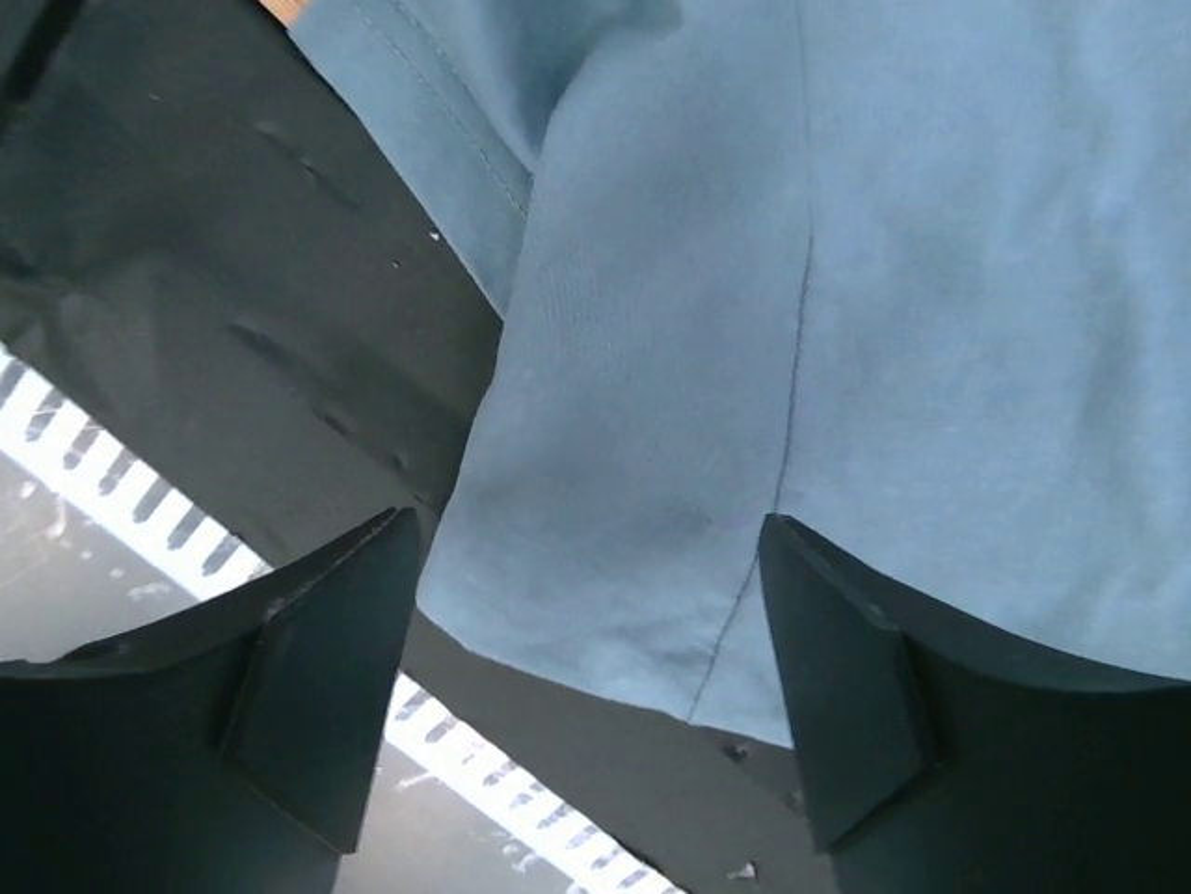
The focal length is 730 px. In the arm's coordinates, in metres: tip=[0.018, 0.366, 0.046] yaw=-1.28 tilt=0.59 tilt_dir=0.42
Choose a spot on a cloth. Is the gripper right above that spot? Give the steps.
Cloth: pixel (838, 265)
Going straight down, the gripper lands at: (591, 506)
Offset right in the image ≈ 0.053 m
Offset up in the image ≈ 0.052 m
Image right, in the arm's axes = (cos(yaw), sin(yaw)) = (cos(-1.28), sin(-1.28)) = (0.287, -0.958)
Image up, in the arm's axes = (-sin(yaw), cos(yaw)) = (0.958, 0.287)
Move = offset right · image right + offset up · image up = 0.053 · (0.287, -0.958) + 0.052 · (0.958, 0.287) = (0.065, -0.036) m
Target = tip + move = (0.018, 0.366) + (0.065, -0.036) = (0.083, 0.330) m
Distance to move = √(0.065² + (-0.036)²) = 0.074 m
Lined up (within 0.02 m)? 0.074 ≥ 0.02, so no
